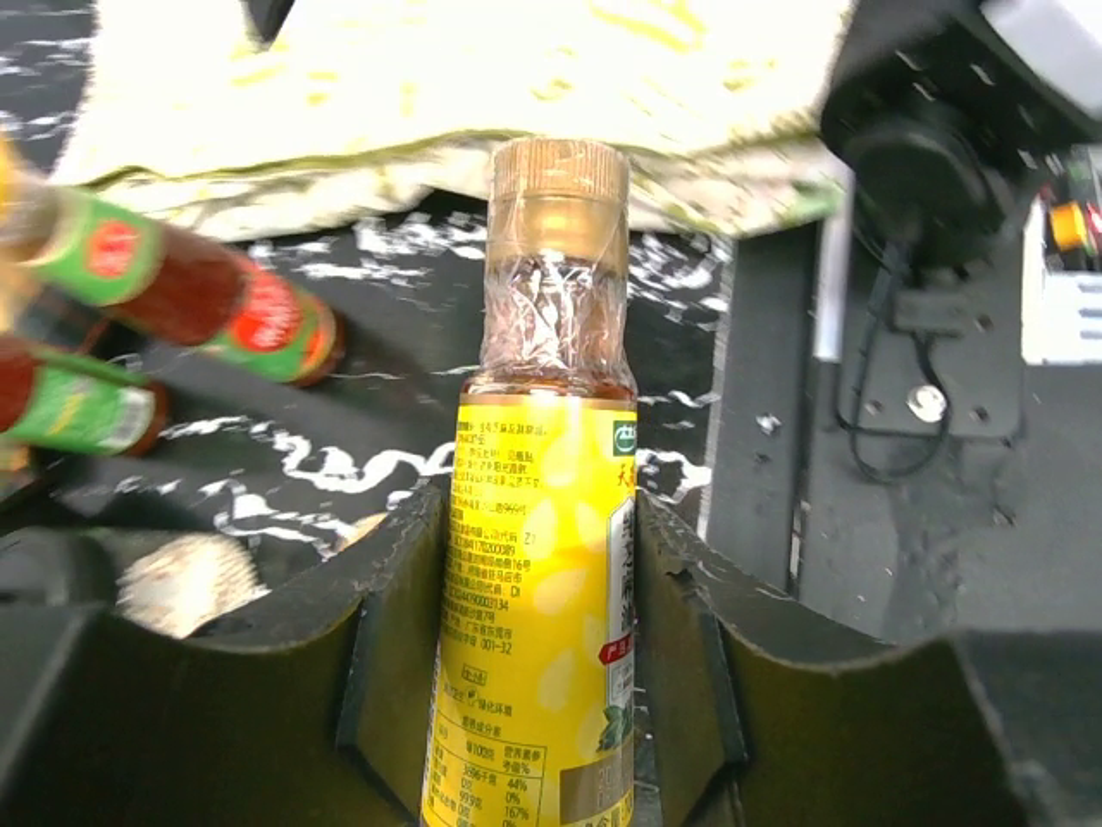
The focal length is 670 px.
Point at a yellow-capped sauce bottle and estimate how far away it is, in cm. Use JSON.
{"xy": [529, 733], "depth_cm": 11.8}
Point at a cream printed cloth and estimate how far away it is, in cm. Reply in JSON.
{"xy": [381, 102], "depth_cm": 35.3}
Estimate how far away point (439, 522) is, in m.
0.13
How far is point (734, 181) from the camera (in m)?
0.33
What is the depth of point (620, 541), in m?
0.13
